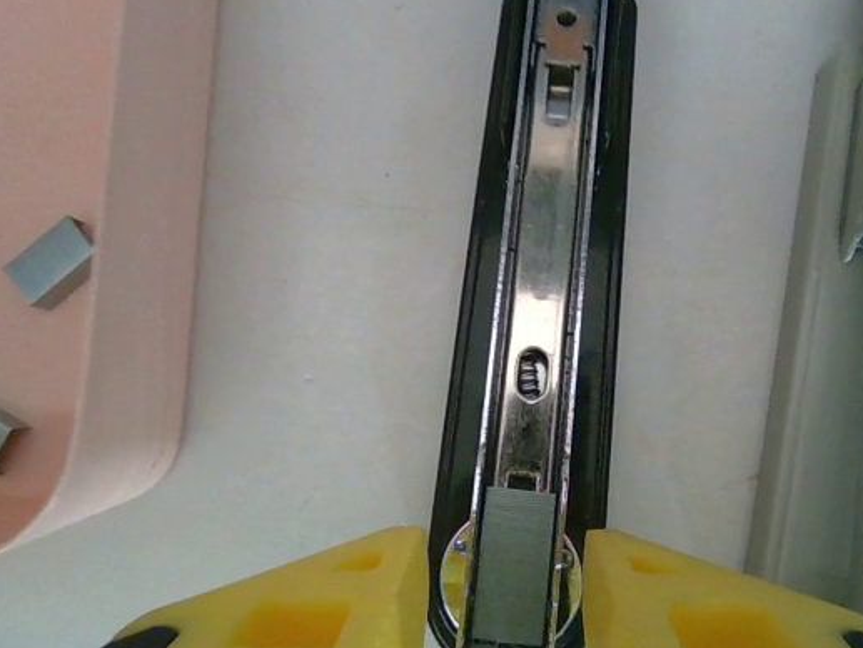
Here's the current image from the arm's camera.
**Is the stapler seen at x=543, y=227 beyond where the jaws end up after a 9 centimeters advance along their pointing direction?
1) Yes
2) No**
2

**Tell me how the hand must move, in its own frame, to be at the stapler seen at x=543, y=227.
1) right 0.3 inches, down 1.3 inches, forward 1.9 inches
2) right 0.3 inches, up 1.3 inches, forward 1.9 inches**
2

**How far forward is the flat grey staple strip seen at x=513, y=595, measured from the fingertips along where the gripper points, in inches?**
0.3 inches

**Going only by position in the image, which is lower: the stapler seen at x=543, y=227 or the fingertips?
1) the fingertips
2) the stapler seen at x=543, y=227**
1

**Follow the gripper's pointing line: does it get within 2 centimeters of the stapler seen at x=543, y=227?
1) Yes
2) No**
2

